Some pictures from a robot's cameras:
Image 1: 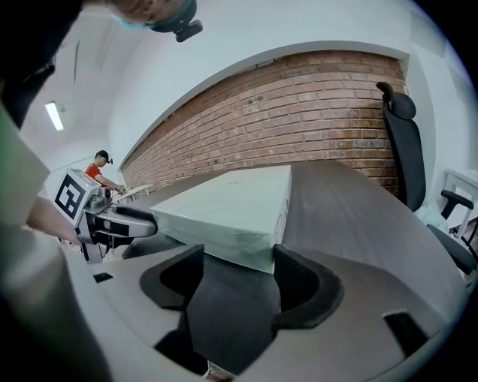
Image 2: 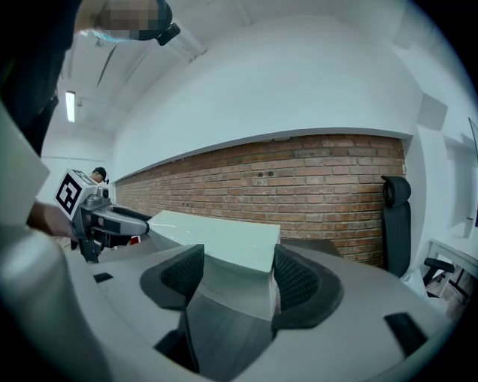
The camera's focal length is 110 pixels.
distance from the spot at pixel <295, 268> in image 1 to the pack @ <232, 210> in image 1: 7.9 cm.
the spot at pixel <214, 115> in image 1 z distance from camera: 77.5 cm.
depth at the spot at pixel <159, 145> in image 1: 120.5 cm.
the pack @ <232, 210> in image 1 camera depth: 12.0 cm.
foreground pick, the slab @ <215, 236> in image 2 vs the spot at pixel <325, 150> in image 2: The slab @ <215, 236> in image 2.
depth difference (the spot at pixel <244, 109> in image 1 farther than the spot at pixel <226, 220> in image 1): 56.1 cm.
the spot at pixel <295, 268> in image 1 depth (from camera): 5.7 cm.
